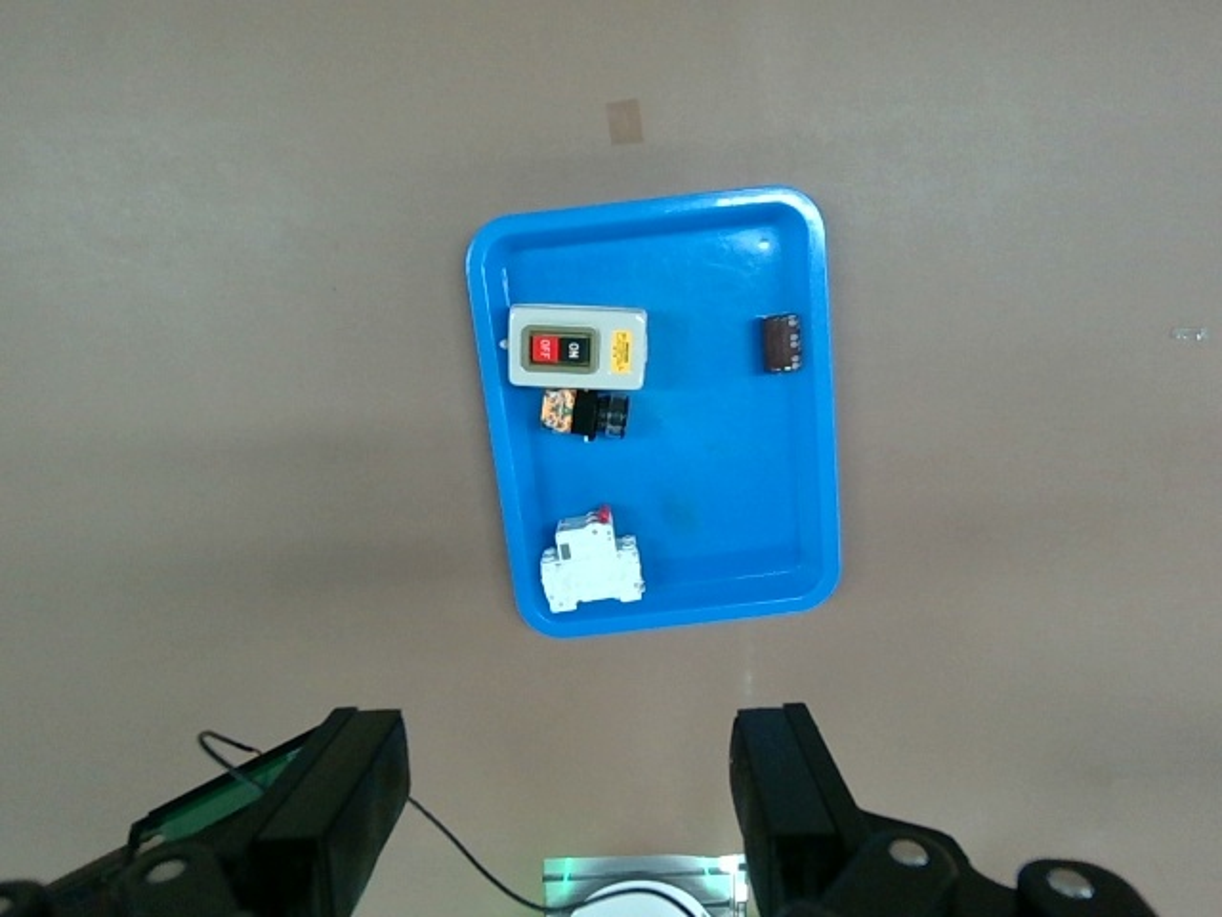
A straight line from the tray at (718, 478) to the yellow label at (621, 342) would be 14.6 centimeters long.
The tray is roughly 25.8 centimeters across.
